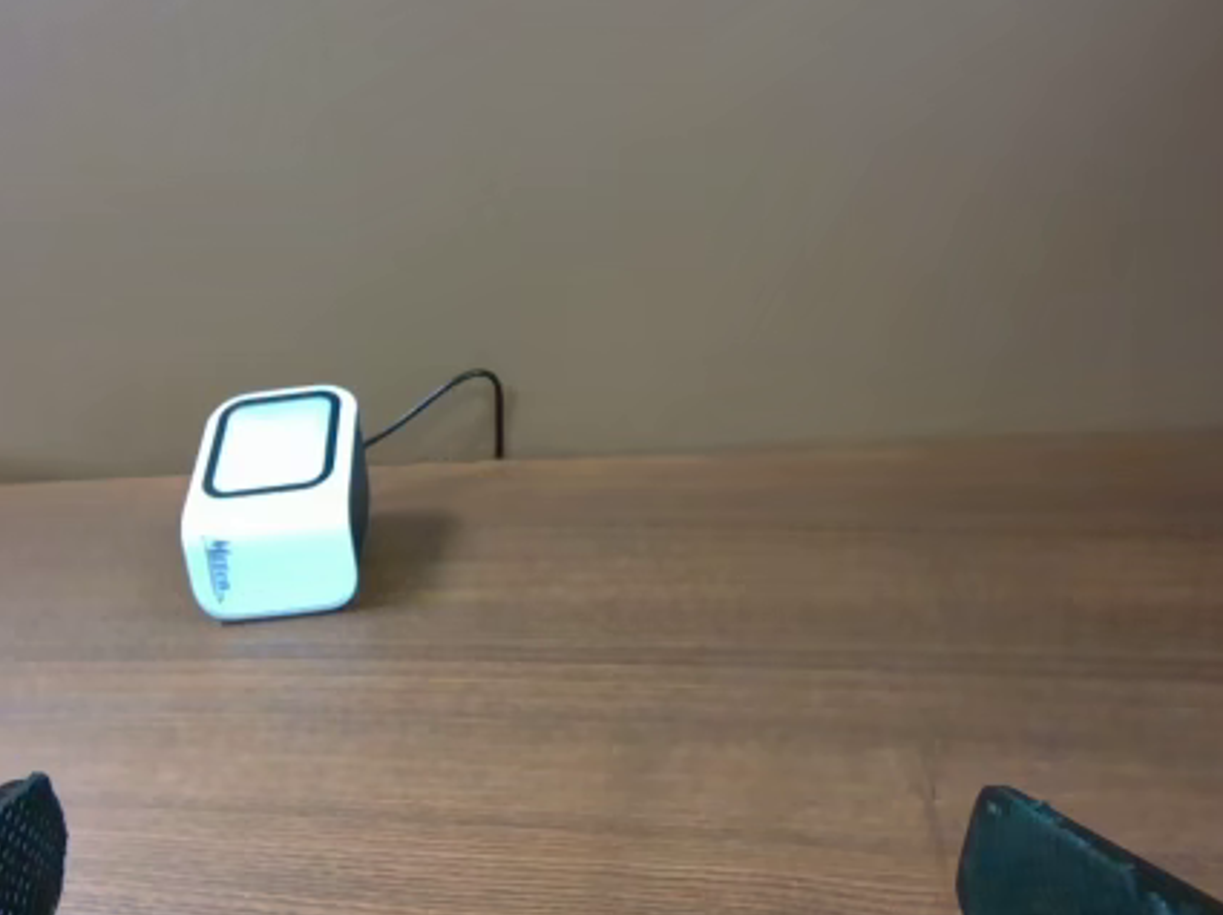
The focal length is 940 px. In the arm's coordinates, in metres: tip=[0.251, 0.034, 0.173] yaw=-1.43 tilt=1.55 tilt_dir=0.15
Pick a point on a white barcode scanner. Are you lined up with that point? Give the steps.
White barcode scanner: pixel (274, 513)
Spot straight below the gripper: below the image
Gap right in the image ≈ -0.143 m
Gap up in the image ≈ 0.356 m
Image right, in the arm's axes = (cos(yaw), sin(yaw)) = (cos(-1.43), sin(-1.43)) = (0.140, -0.990)
Image up, in the arm's axes = (-sin(yaw), cos(yaw)) = (0.990, 0.140)
Move = gap right * image right + gap up * image up = -0.143 * (0.140, -0.990) + 0.356 * (0.990, 0.140) = (0.332, 0.191) m
Target = tip + move = (0.251, 0.034) + (0.332, 0.191) = (0.583, 0.225) m
Length of the move = sqrt(0.332^2 + 0.191^2) = 0.383 m
Lined up (within 0.02 m)? 0.383 >= 0.02, so no
